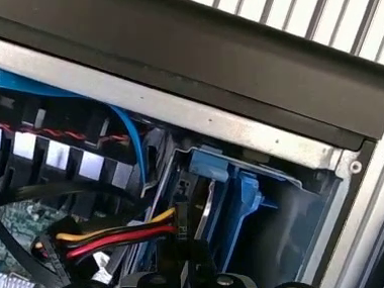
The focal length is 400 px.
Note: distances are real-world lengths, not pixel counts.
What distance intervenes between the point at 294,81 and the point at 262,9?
0.19m

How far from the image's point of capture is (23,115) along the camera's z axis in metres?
0.21

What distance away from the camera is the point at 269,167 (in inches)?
7.08

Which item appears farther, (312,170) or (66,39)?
(312,170)

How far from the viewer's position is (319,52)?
16.2cm

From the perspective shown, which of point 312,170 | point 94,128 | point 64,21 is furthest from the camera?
point 94,128

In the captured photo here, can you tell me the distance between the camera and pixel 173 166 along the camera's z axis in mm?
186

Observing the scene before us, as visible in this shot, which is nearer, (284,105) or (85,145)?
(284,105)

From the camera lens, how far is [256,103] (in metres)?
0.16

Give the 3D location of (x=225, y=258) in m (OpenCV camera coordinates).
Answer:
(0.017, 0.059, 0.210)

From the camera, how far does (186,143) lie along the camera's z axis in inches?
6.99

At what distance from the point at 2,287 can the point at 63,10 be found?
258 millimetres

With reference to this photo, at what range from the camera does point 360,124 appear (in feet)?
0.54

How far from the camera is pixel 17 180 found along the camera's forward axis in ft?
0.76

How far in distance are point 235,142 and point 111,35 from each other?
2.52 inches

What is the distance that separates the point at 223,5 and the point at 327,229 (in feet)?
0.72

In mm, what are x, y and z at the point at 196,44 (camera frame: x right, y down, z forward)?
(2, -38, 154)

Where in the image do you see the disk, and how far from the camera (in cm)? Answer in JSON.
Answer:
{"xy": [198, 203], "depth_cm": 18.4}
